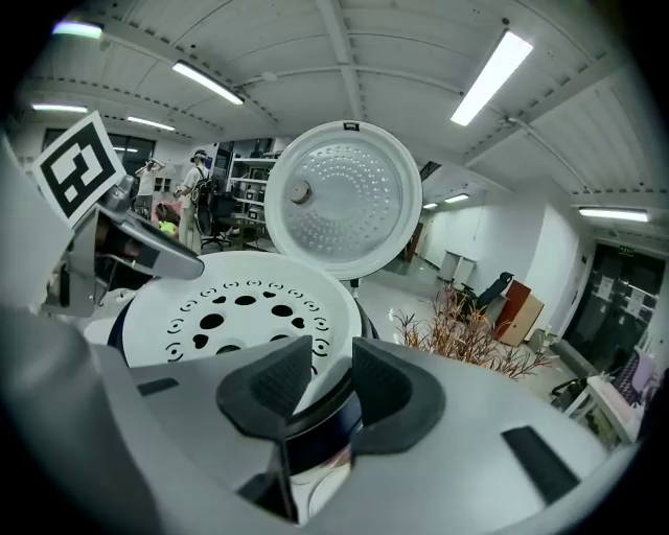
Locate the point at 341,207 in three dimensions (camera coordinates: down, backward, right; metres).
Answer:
(-0.087, -0.248, 0.012)

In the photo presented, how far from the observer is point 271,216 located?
277 mm

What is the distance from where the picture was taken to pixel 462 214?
3.628 meters

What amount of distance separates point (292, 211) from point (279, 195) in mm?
40

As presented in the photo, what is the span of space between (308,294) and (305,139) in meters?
0.261

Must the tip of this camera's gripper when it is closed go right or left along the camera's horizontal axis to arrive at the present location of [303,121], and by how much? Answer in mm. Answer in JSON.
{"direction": "left", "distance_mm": 616}

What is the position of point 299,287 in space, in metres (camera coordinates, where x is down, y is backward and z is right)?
(0.031, -0.175, -0.039)

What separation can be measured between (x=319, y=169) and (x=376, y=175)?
0.322 ft

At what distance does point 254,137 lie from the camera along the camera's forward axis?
118.39 inches

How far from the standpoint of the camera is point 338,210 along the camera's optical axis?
0.250 meters

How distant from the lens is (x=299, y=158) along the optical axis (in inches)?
9.98

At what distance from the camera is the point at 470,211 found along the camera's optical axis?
3281 mm

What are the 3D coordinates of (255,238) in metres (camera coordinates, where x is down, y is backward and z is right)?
(-0.443, -2.931, -1.559)

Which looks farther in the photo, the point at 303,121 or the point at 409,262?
the point at 409,262

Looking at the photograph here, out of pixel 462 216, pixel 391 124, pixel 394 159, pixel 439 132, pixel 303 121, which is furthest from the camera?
pixel 462 216

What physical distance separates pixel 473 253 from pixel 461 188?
179.2 cm

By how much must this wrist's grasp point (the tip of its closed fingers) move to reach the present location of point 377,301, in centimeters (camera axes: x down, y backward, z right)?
(58.2, -227.6, 69.3)

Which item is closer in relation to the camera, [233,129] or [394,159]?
[394,159]

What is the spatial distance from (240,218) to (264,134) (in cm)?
210.0

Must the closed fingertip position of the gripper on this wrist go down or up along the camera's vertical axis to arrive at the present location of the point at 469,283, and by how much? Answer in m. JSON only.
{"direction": "down", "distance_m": 0.449}

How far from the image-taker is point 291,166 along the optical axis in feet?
0.849

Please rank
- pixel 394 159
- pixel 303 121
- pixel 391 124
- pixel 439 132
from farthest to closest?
pixel 303 121, pixel 391 124, pixel 439 132, pixel 394 159

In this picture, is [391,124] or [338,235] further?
[391,124]

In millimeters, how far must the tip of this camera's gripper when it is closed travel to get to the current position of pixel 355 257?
160

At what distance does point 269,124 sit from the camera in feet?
8.897

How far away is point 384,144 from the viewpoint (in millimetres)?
203

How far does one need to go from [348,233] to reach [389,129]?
126.36 inches
